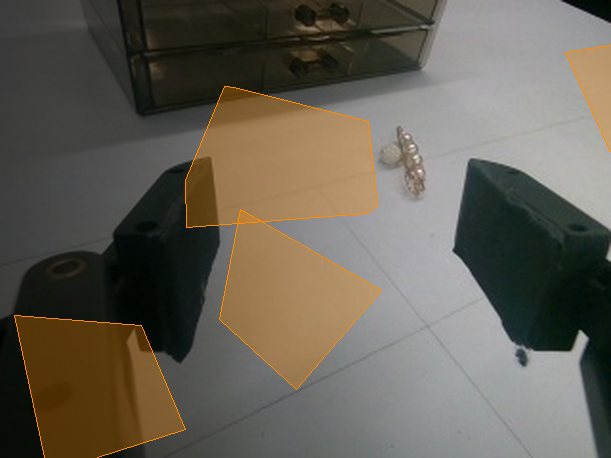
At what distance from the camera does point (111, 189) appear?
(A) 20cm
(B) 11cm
(A)
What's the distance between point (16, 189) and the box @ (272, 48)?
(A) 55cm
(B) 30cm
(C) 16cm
(C)
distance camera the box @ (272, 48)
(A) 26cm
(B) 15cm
(A)
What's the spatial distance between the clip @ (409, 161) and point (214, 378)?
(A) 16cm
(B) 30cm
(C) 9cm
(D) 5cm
(A)
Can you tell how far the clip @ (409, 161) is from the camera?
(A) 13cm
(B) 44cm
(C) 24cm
(C)
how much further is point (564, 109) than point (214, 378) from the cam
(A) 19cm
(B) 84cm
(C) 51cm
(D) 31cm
(A)
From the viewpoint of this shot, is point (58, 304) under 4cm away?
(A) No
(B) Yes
(A)
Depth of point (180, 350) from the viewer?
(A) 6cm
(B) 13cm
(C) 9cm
(C)
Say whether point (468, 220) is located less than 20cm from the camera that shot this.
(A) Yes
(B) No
(A)
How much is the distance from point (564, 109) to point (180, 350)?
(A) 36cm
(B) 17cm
(A)
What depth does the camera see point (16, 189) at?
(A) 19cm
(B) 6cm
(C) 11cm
(A)
